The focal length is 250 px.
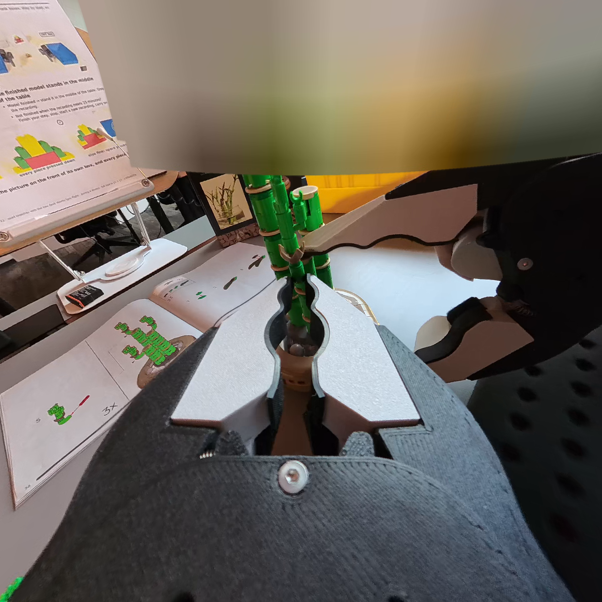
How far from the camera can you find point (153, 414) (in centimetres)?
6.6

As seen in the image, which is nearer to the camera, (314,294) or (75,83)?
(314,294)

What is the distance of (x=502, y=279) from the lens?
0.444 ft

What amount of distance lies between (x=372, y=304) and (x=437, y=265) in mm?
104

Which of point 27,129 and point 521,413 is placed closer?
point 521,413

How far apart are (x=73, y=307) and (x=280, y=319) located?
49.9cm

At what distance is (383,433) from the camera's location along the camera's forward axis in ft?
0.200

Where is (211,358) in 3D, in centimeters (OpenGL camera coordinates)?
(-2.9, -1.9, -8.2)

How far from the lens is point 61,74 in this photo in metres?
0.356

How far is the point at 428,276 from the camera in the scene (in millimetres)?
304

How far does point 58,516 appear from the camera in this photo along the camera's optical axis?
18.8 cm

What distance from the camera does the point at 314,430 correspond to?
192 millimetres

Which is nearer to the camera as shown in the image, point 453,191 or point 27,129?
point 453,191

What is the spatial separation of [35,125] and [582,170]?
1.851ft

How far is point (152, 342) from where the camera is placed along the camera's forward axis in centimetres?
30.8

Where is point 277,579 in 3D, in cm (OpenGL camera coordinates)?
(-0.4, -4.3, -3.9)

